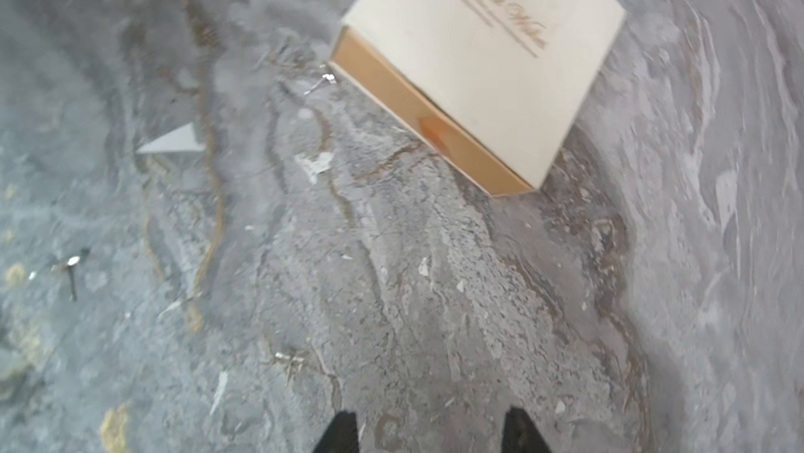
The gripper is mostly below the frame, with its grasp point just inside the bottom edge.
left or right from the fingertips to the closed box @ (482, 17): right
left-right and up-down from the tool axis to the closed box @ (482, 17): 1.7cm right and 7.4cm up
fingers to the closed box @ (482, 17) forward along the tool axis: 11.2cm
